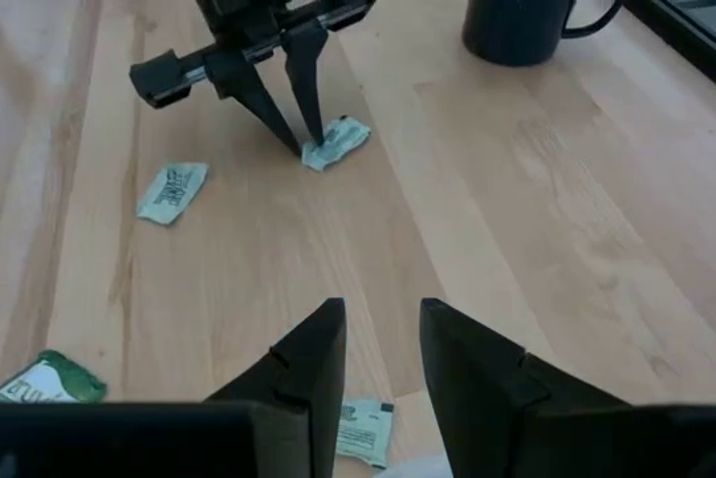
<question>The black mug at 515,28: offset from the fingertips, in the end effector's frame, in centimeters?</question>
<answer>14 cm right; 10 cm up; 31 cm forward</answer>
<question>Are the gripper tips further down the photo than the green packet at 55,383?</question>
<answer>nope</answer>
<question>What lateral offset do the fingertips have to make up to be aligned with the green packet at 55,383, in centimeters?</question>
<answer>16 cm left</answer>
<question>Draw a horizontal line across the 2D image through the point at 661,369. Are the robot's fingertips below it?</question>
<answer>nope</answer>
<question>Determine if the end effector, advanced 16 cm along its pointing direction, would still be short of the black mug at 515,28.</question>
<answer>yep</answer>
